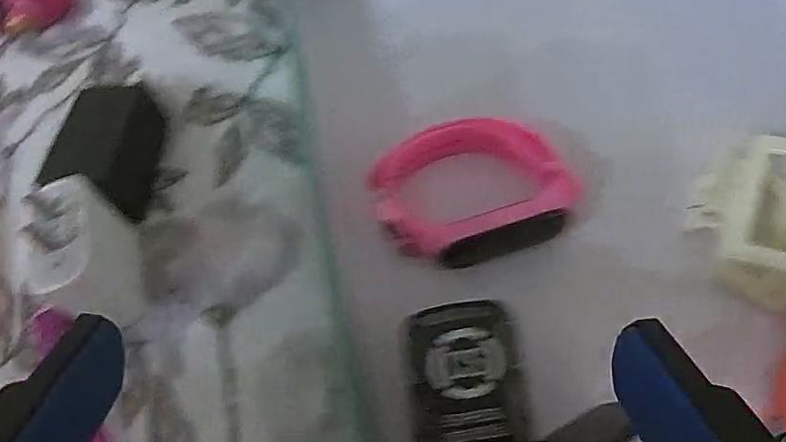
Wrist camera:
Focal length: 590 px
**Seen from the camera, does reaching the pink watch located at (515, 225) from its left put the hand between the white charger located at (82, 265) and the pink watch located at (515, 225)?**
yes

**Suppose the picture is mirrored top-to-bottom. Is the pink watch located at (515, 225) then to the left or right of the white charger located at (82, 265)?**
right

